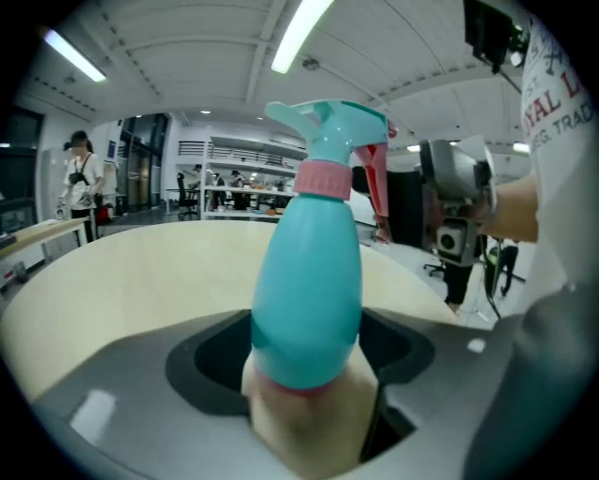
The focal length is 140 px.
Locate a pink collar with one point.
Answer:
(322, 178)

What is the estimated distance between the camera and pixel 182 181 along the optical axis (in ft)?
8.973
